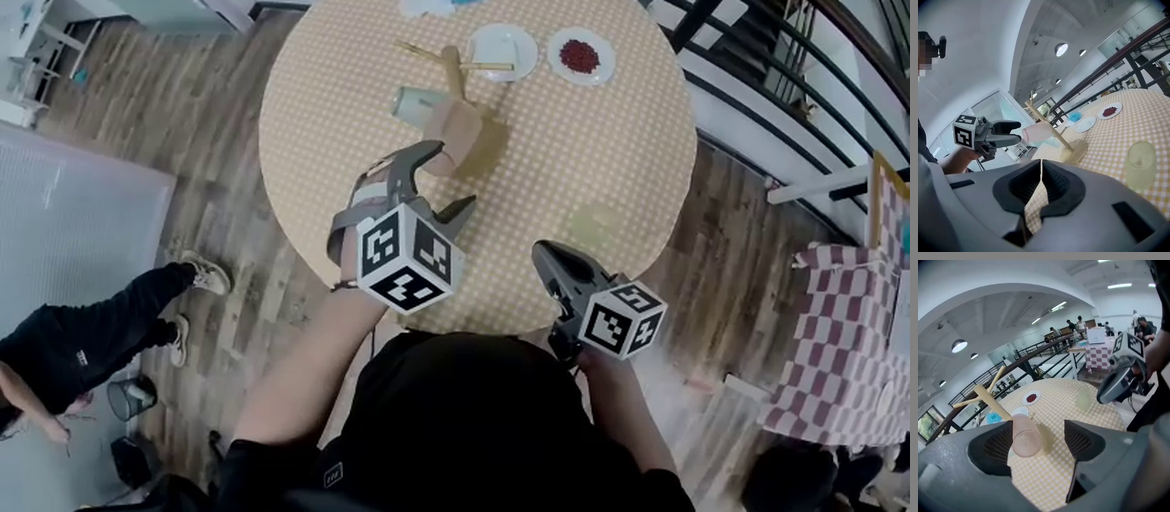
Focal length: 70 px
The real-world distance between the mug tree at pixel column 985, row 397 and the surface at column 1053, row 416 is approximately 34cm.
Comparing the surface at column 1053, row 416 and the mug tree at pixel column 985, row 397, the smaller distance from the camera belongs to the mug tree at pixel column 985, row 397.
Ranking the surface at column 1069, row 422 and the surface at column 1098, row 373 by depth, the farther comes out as the surface at column 1098, row 373.
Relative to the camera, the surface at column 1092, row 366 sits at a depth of 119cm.
